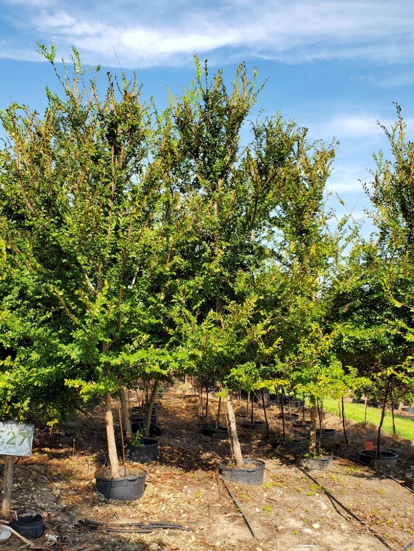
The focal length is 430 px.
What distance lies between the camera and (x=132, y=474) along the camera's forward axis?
913 centimetres

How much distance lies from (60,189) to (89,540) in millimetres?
6235

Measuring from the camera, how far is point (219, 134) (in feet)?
35.6

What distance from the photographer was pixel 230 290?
1062 cm

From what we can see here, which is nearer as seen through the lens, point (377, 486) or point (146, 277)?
point (146, 277)

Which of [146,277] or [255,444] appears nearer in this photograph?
[146,277]

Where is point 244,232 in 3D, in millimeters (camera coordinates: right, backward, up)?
(891, -10219, 1036)

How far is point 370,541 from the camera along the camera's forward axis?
7.50 meters

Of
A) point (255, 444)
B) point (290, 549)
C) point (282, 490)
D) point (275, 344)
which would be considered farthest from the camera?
point (255, 444)

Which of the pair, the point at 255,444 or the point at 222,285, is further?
the point at 255,444

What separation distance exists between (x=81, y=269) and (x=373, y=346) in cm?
713

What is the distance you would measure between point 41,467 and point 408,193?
11169mm

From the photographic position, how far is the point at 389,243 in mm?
10555

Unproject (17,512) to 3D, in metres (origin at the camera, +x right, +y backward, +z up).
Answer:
(-3.37, -7.62, -4.22)

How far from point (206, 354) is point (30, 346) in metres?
3.41

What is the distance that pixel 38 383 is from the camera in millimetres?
7516

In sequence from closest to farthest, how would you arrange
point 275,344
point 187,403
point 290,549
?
1. point 290,549
2. point 275,344
3. point 187,403

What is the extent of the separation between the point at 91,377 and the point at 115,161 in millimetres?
4626

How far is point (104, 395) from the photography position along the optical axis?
9.09 m

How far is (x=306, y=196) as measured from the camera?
1123 cm

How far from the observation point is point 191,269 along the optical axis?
32.0 ft

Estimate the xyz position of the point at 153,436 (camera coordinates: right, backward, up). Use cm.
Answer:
(-171, -1371, -516)

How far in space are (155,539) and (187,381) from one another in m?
18.8
